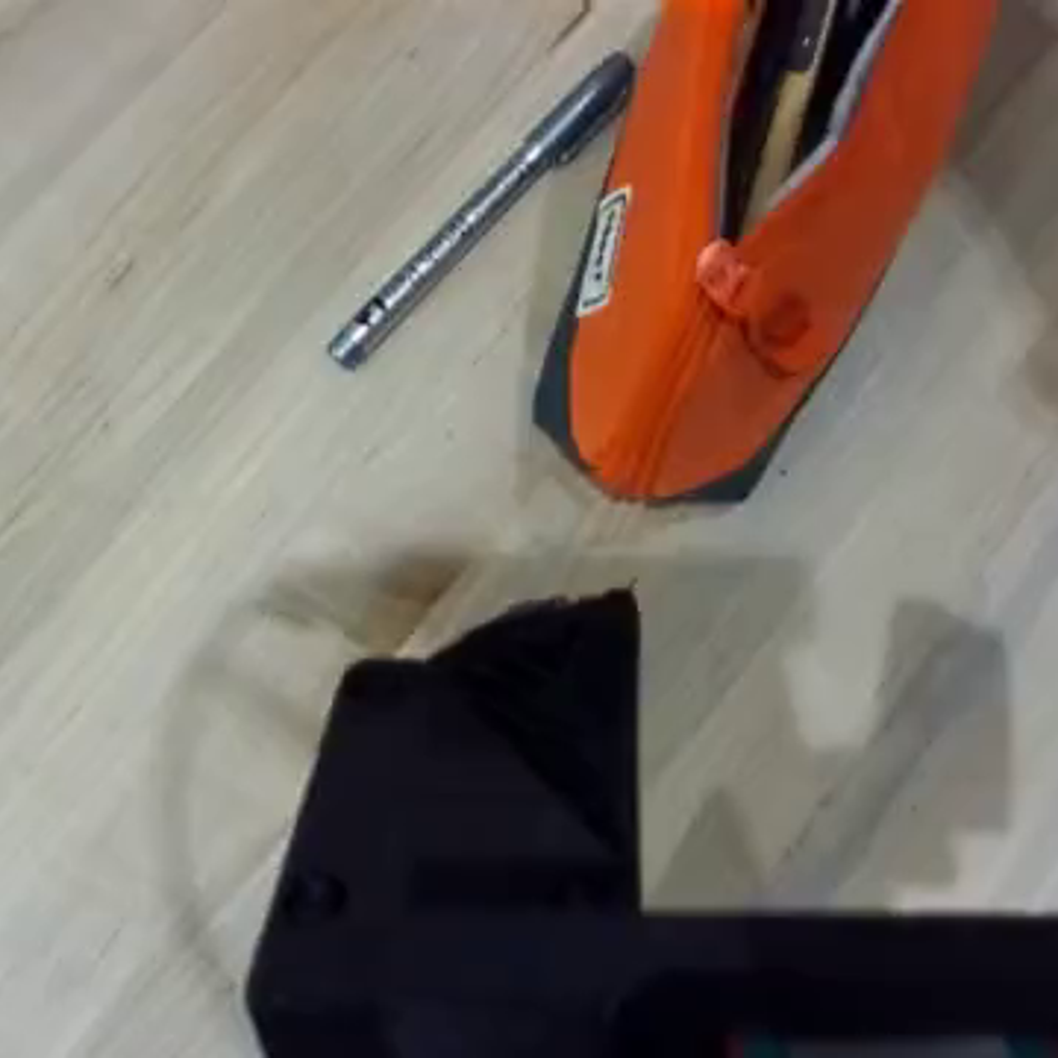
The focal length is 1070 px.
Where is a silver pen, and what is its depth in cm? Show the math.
Position in the image: (586, 107)
Opposite edges: (335, 359), (630, 64)
Apparent size = √((630 − 335)² + (359 − 64)²) = 417 px
Real size ≈ 14.2 cm
Depth = focal length × real size / apparent size = 1070 × 14.2 / 417 = 36.4 cm
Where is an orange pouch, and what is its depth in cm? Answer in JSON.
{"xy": [703, 321], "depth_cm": 27.2}
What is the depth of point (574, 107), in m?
0.360
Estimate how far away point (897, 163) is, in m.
0.292
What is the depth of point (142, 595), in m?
0.334
